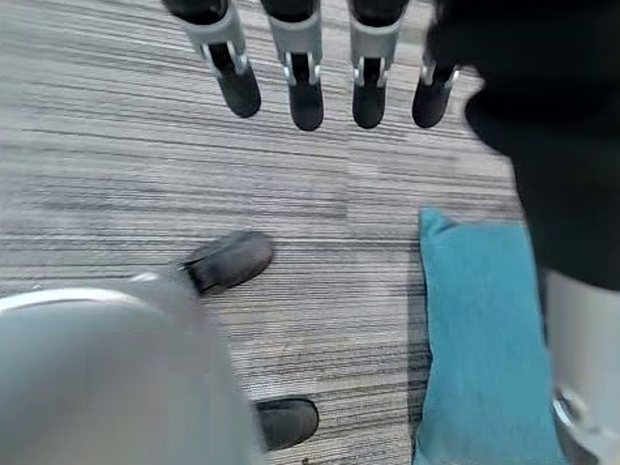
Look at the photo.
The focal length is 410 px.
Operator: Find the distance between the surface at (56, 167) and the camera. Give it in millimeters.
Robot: Approximately 557 mm.
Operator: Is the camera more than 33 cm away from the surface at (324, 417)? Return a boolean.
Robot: True
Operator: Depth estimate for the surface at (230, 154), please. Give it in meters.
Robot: Approximately 0.614 m.
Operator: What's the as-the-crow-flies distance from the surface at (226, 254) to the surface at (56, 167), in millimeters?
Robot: Approximately 236 mm.
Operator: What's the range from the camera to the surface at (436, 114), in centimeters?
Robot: Approximately 17.5 cm.
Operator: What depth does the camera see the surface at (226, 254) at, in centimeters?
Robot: Approximately 56.5 cm.
